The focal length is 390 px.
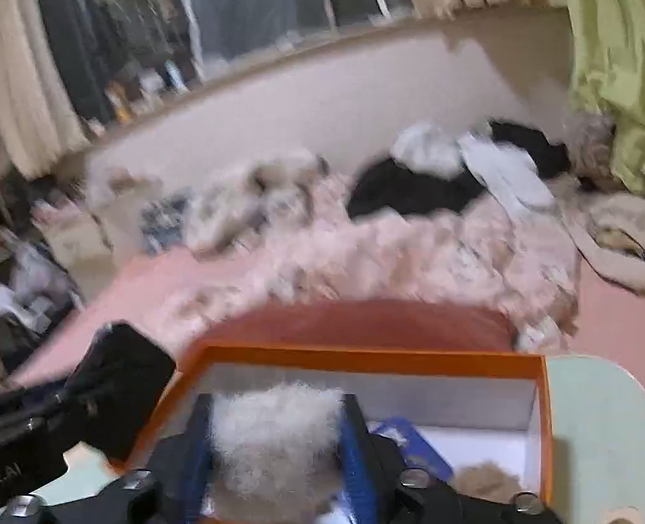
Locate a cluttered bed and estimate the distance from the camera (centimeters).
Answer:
[402,251], 57.5 centimeters

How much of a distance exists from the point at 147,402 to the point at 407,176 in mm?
999

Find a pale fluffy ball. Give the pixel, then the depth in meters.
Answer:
[276,446], 0.108 meters

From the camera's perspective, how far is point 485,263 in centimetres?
54.1

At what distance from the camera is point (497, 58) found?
106.2 centimetres

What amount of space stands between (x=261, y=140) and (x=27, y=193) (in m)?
1.355

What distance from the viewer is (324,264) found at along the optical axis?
0.597 metres

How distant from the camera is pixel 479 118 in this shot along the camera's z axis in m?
1.168

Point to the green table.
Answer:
(603, 421)

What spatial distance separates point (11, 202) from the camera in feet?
5.528

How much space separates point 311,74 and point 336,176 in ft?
1.263

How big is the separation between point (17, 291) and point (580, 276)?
1.968 metres

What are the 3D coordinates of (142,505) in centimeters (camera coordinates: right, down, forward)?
(-3.7, 5.1, 6.3)

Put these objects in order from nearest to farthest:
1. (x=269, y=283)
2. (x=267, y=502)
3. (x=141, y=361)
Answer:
(x=267, y=502) → (x=141, y=361) → (x=269, y=283)

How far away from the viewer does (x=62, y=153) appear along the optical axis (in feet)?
4.972

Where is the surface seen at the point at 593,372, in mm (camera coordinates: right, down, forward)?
(217, 77, 241)

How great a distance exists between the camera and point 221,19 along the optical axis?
129.8 centimetres

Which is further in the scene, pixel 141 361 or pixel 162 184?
pixel 162 184

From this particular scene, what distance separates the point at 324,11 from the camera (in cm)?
119.2

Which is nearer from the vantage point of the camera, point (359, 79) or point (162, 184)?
point (359, 79)
